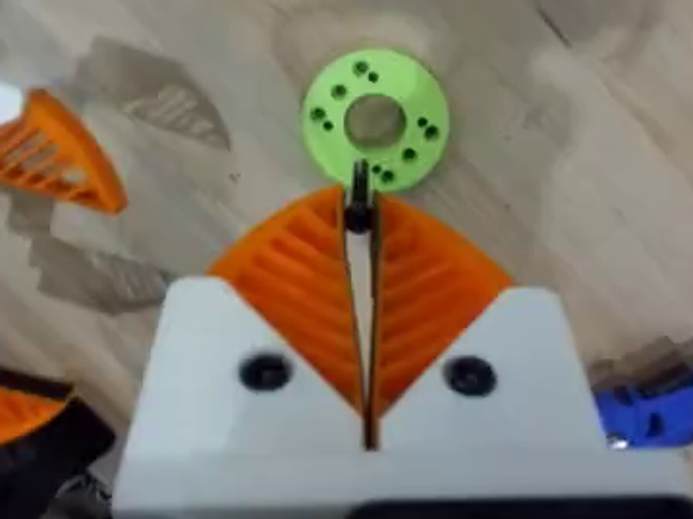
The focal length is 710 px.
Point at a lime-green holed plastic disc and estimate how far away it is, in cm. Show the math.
Pixel: (373, 118)
Edge pixels: (303, 105), (448, 129)
Size in pixels = √((448 - 303)² + (129 - 105)²) = 147 px
Physical size ≈ 8.9 cm
Depth = focal length × physical size / size in pixels = 710 × 8.9 / 147 = 43.0 cm
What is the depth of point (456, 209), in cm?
45.2
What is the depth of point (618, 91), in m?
0.428
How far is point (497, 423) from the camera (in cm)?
11.0
